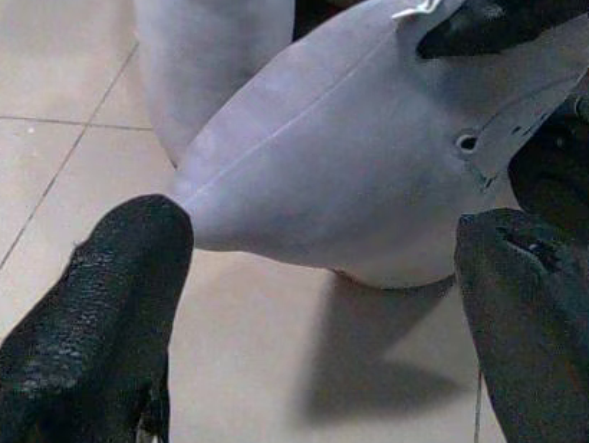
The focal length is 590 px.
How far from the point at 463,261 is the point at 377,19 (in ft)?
0.688

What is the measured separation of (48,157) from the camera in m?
0.863

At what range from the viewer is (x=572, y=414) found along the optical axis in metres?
0.067

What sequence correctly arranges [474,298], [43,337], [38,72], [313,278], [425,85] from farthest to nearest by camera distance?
[38,72] > [313,278] > [425,85] > [474,298] > [43,337]

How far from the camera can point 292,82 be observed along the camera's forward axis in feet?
1.039

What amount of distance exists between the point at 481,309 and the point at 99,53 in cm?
100.9

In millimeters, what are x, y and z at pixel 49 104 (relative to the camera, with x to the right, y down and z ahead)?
(-397, -190, 931)

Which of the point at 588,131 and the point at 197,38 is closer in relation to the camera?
the point at 588,131

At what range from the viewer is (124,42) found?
0.995 metres

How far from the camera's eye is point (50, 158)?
860 mm

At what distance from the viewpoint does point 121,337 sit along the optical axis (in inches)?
2.67

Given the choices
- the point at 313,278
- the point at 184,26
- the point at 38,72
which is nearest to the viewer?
the point at 184,26

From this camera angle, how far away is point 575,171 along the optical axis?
36.3 centimetres

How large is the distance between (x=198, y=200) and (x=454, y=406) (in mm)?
398

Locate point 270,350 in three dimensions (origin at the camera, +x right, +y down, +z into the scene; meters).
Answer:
(-0.026, 0.140, 0.657)

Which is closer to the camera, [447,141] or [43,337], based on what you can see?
[43,337]

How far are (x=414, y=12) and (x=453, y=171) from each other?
10.8 cm

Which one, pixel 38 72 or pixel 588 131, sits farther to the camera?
pixel 38 72

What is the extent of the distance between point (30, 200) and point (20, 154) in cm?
10.1

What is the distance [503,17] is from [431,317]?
1.477ft

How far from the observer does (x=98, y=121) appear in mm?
892

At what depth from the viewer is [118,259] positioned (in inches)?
2.84

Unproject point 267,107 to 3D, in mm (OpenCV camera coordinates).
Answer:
(-14, -63, 322)
